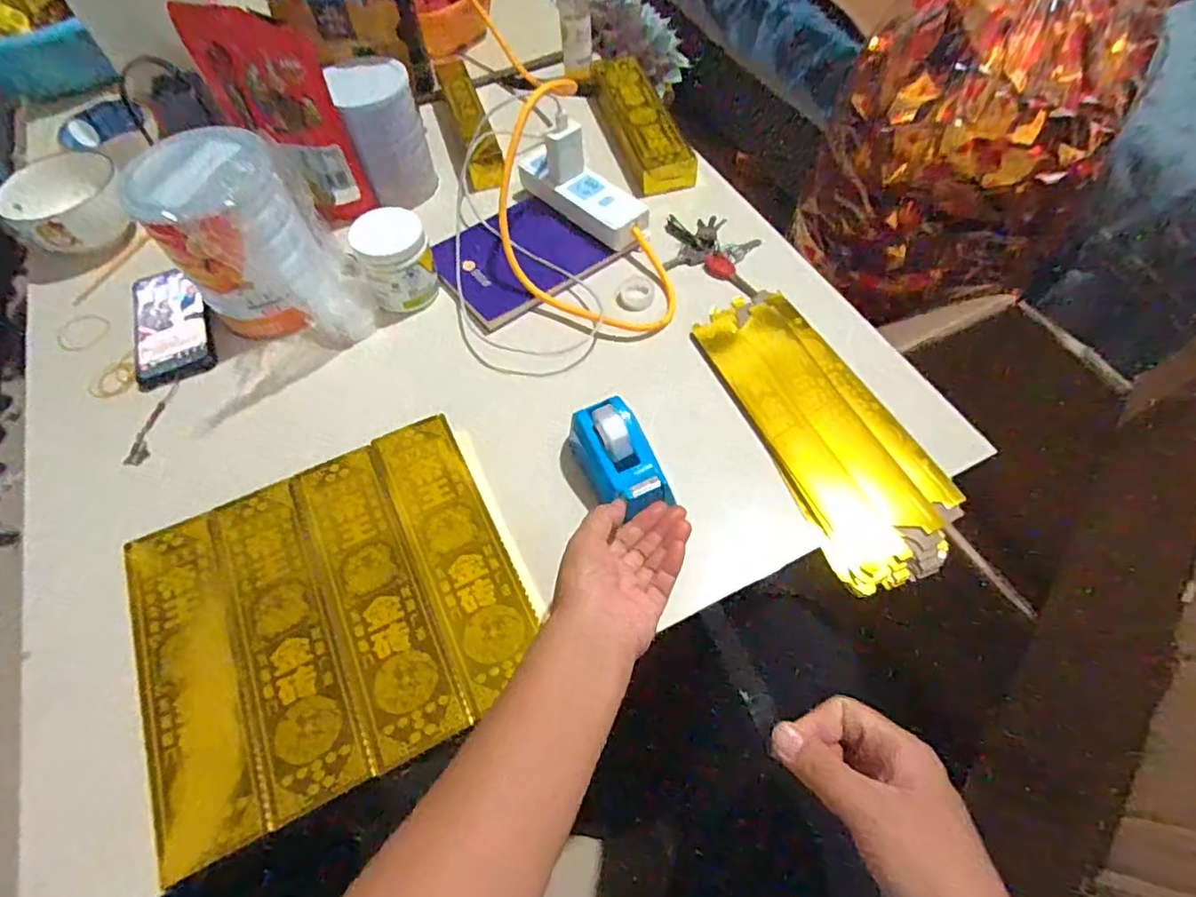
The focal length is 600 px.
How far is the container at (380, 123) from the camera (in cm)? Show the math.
Edge pixels: (361, 60), (410, 209)
Real size ≈ 18.2 cm
Size in the image = √((410 - 361)² + (209 - 60)²) = 157 px
Depth = focal length × real size / size in the image = 600 × 18.2 / 157 = 69.6 cm
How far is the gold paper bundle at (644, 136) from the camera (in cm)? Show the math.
Edge pixels: (598, 61), (679, 191)
Real size ≈ 19.6 cm
Size in the image = √((679 - 598)² + (191 - 61)²) = 153 px
Depth = focal length × real size / size in the image = 600 × 19.6 / 153 = 76.9 cm
